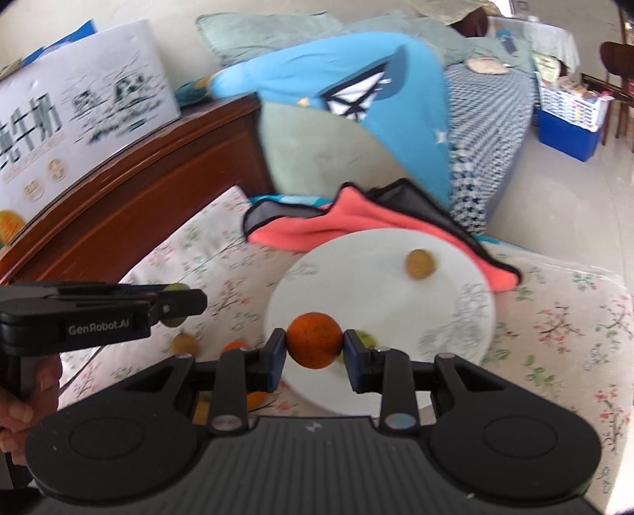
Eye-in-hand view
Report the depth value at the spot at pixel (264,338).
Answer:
0.270 meters.
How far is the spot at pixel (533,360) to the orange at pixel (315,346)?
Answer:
0.194 meters.
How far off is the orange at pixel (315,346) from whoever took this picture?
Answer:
0.133 meters.
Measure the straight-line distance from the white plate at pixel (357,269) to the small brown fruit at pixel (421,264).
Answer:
0.069 meters.
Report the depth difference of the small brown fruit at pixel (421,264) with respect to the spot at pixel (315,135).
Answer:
-0.139 meters.
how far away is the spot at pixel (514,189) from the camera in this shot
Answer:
0.929 meters.
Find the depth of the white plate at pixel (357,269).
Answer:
0.301 meters.
